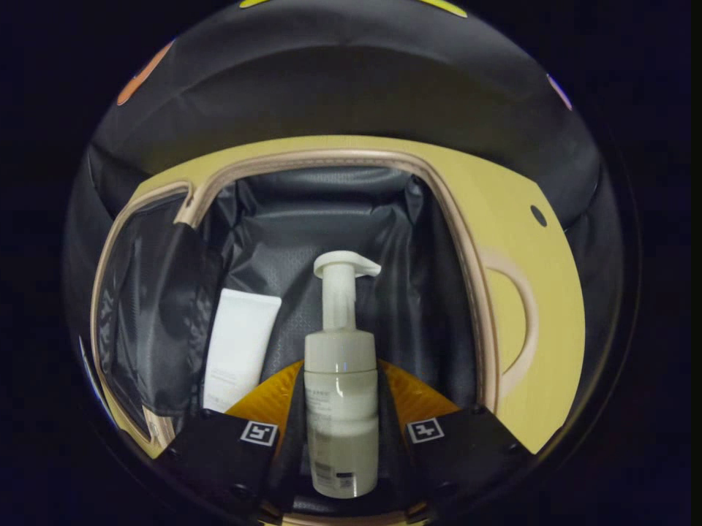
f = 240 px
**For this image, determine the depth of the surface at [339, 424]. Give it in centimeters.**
9.1 cm

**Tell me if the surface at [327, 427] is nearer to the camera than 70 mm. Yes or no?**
no

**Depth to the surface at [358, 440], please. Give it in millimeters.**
87 mm

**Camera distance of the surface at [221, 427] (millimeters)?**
54 mm

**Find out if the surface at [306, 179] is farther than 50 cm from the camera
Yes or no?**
no

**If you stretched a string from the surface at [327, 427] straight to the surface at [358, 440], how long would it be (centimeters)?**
1.8 cm

